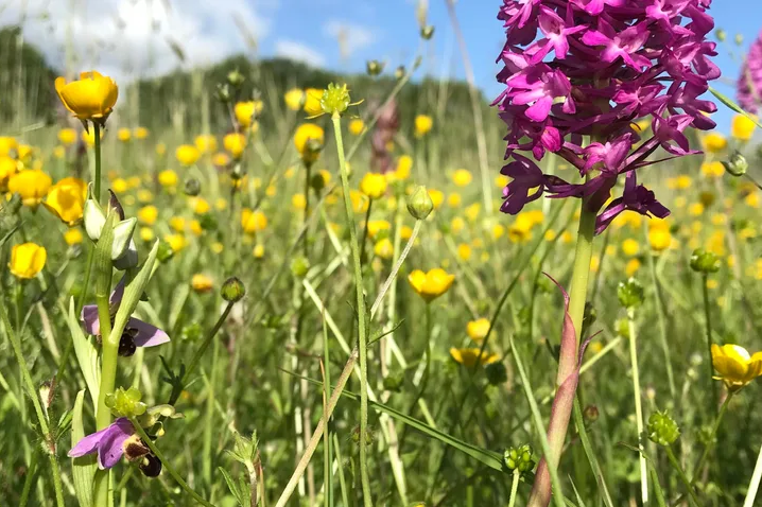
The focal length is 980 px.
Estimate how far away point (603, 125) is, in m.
0.316
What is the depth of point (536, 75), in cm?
31.6
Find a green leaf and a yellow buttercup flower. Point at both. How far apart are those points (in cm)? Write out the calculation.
Green leaf: pixel (84, 475), depth ~ 29.7 cm
Yellow buttercup flower: pixel (88, 95), depth ~ 34.7 cm
Gap in the image plane ~ 12.6 cm
Depth gap = 34.7 - 29.7 = 5.0 cm
Total distance = sqrt(gap in the image plane**2 + depth gap**2) = sqrt(12.6**2 + 5.0**2) = 13.6 cm
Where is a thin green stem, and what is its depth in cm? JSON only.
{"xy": [361, 325], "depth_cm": 30.8}
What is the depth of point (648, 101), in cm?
30.9
